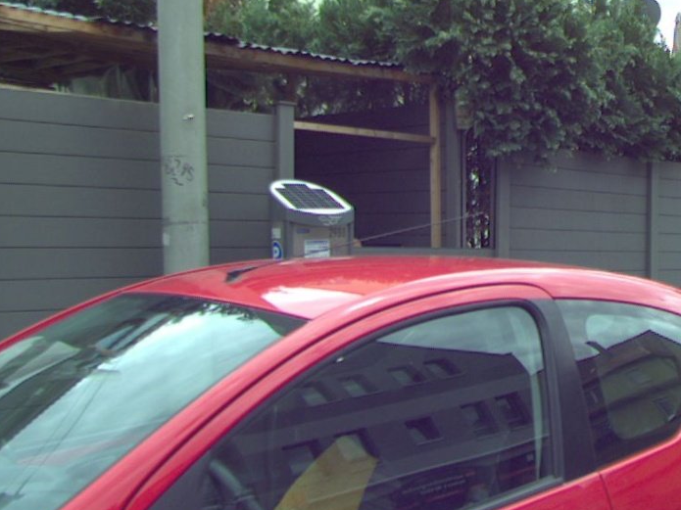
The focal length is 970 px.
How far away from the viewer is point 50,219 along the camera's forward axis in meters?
4.98

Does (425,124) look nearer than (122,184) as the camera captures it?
No

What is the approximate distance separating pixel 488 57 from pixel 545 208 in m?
1.38

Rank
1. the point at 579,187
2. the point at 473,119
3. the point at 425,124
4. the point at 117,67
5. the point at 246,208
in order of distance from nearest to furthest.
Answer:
the point at 246,208 < the point at 473,119 < the point at 425,124 < the point at 579,187 < the point at 117,67

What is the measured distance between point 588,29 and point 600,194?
138cm

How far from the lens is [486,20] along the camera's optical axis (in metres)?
6.04

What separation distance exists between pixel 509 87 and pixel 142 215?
2623 mm

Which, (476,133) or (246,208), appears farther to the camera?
(476,133)

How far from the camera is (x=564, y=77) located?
6603mm

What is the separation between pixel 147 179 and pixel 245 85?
327cm

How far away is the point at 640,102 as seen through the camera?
734 cm

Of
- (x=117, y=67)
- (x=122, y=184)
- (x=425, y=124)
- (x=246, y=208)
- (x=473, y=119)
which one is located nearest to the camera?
(x=122, y=184)

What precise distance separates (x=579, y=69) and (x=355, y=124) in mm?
1698

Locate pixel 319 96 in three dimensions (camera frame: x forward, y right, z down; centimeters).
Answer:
(776, -15, -121)

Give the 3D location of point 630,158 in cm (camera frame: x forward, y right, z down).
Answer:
(765, 234, -75)

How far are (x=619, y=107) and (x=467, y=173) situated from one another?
1.33 meters

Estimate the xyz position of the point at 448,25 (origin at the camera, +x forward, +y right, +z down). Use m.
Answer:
(6.04, 0.68, -1.38)

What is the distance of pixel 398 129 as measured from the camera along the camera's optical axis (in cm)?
684

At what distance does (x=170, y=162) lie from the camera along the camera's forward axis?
5.02 meters

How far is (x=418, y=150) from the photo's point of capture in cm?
688

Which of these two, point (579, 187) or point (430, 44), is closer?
point (430, 44)

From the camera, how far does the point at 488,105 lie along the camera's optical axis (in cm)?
666

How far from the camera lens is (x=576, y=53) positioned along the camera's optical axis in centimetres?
658
